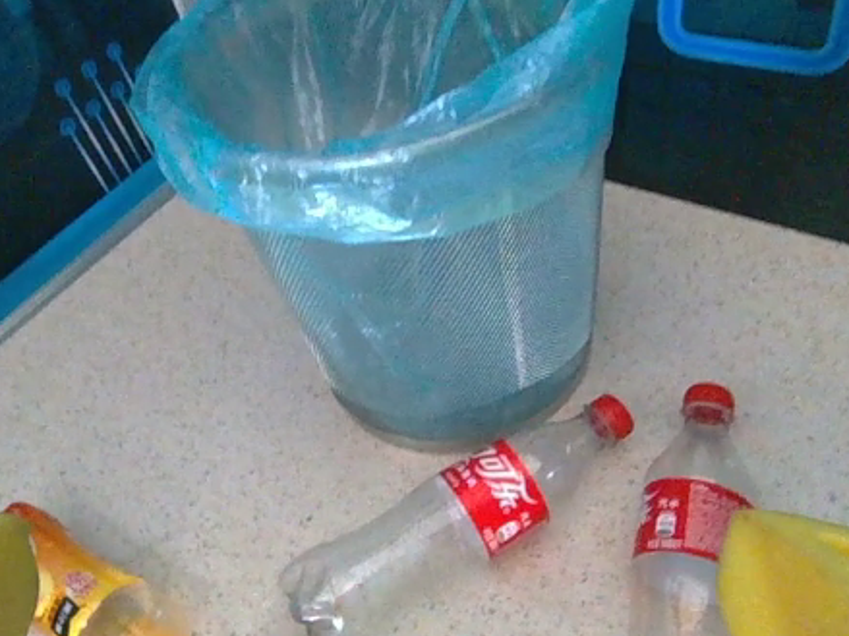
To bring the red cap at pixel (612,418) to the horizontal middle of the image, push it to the left.
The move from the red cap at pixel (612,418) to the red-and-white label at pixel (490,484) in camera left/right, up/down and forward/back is 3.3 inches to the left, 1.3 inches down and 1.3 inches back.
